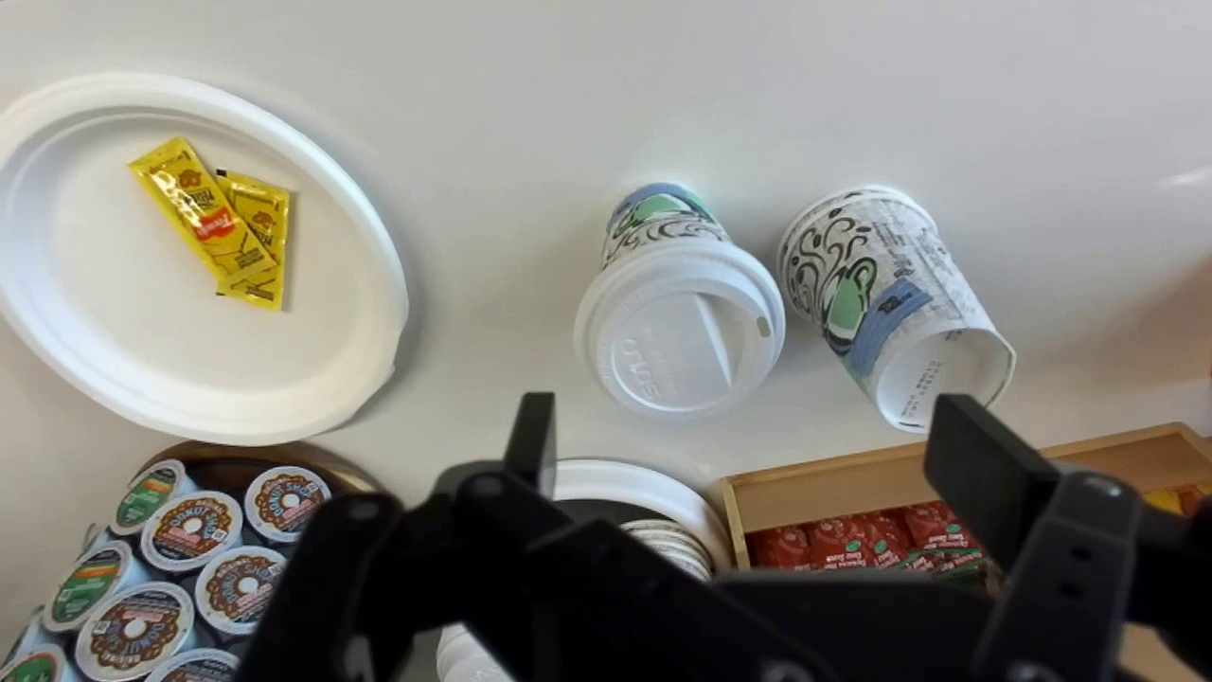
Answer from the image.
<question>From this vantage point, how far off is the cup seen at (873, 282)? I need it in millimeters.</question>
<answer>Approx. 328 millimeters.</answer>
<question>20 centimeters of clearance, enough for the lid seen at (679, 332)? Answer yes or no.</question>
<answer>Yes.</answer>
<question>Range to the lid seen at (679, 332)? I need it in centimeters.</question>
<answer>Approx. 28.7 centimeters.</answer>
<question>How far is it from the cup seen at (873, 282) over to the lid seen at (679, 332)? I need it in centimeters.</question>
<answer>Approx. 10.7 centimeters.</answer>
